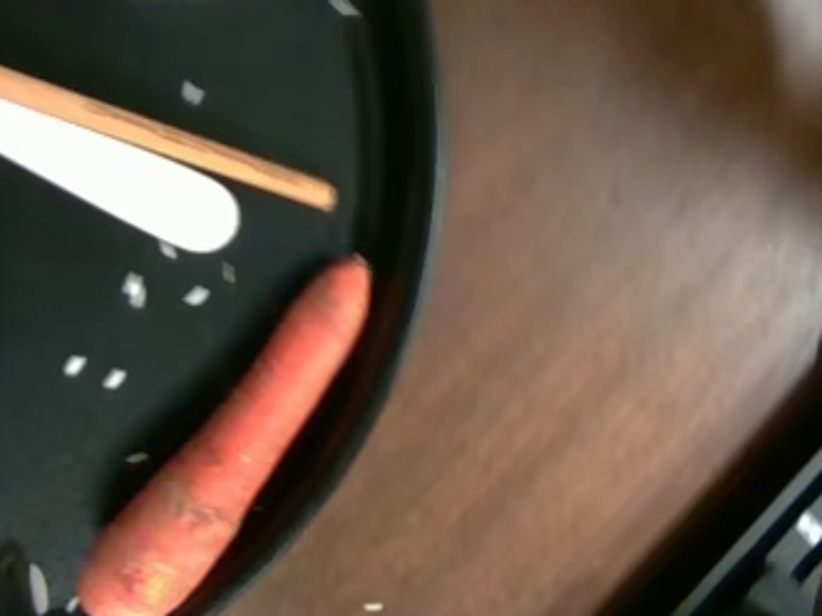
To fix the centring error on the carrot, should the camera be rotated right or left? Left.
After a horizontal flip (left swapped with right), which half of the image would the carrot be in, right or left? Right.
